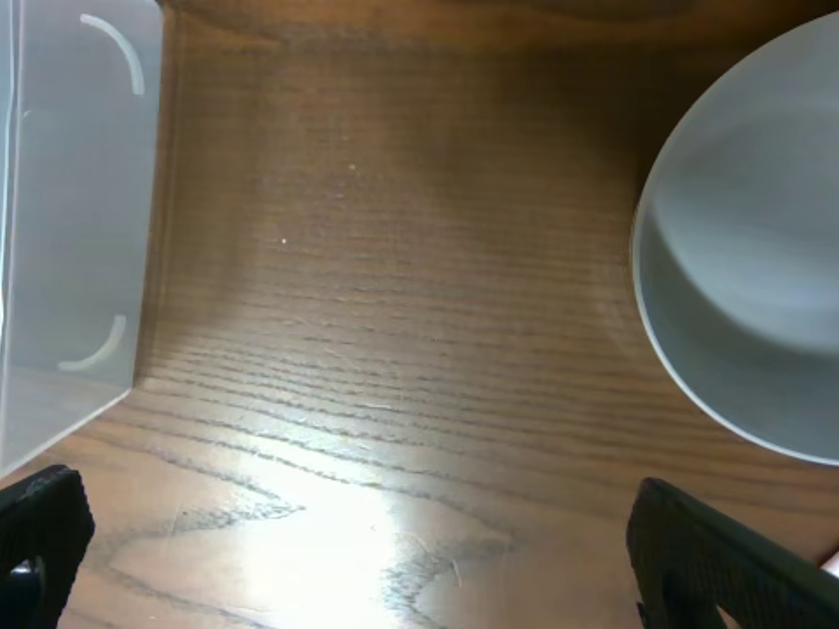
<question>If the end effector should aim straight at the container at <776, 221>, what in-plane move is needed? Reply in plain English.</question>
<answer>Shift 5.6 in right and 0.8 in up.</answer>
